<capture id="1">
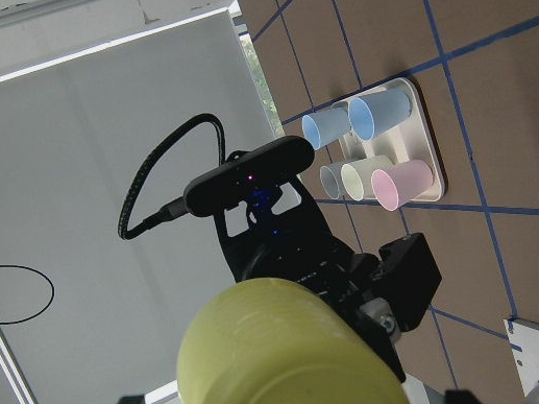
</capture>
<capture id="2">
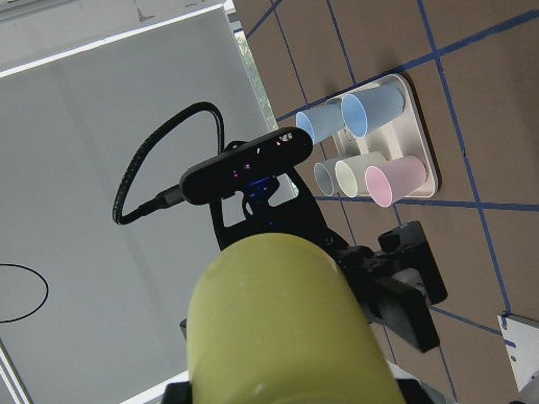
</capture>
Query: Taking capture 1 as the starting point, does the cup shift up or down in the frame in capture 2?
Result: Down.
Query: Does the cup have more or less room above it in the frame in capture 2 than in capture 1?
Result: More.
